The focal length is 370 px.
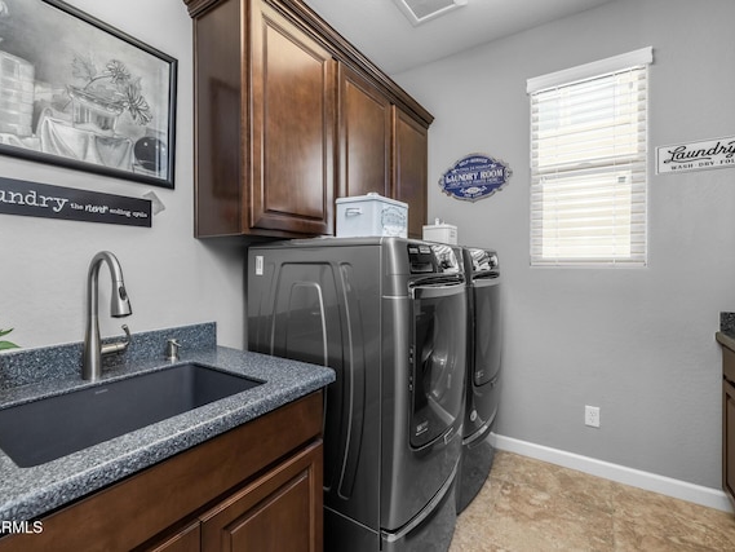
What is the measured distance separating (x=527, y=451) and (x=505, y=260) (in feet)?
4.15

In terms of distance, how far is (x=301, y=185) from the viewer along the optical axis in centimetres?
163

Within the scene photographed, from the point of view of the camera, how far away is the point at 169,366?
136cm

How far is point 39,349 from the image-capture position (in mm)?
1158

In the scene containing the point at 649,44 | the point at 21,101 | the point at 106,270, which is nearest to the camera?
the point at 21,101

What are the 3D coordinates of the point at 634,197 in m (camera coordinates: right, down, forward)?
(1.52, -0.45, 2.12)

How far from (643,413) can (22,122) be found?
307 cm

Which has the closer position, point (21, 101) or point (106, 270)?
point (21, 101)

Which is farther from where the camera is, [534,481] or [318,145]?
[534,481]

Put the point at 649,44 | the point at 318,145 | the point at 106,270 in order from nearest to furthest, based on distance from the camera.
the point at 106,270 → the point at 318,145 → the point at 649,44

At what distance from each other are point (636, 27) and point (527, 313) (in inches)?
68.6

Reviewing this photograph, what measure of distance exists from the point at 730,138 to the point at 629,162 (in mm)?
419

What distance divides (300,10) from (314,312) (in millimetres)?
1278

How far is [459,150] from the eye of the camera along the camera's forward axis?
2.67 m

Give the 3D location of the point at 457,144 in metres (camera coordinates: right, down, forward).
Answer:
(0.65, -0.95, 2.67)

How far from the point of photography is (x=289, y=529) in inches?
42.2

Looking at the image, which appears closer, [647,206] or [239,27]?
[239,27]

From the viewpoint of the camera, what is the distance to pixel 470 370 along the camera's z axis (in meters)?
1.92

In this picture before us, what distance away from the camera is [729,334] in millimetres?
1863

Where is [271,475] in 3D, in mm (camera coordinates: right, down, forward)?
(-265, 549, 1019)

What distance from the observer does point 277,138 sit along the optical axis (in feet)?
4.93

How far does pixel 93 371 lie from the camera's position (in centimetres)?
119

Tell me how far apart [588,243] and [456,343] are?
124 cm
